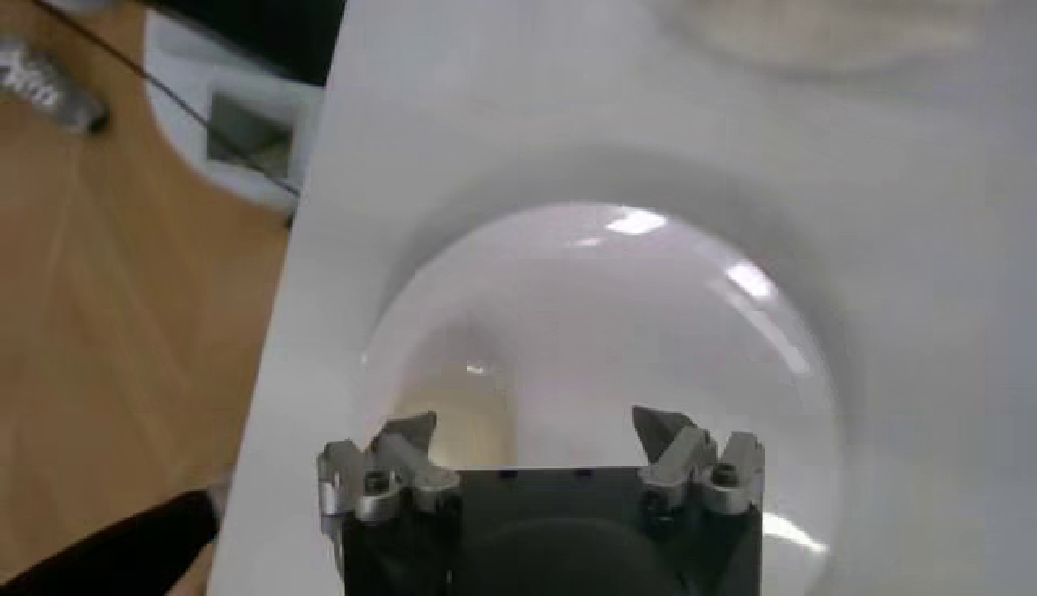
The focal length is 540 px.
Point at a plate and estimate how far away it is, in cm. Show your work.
Pixel: (648, 324)
Endpoints: (405, 287), (838, 452)
Span in pixels = sqrt((838 - 405)^2 + (452 - 287)^2) = 463 px
Physical span: about 30.2 cm
Depth = focal length * physical span / span in pixels = 540 * 30.2 / 463 = 35.2 cm
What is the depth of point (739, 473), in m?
0.156
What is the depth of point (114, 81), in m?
1.241
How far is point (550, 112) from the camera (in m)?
0.375
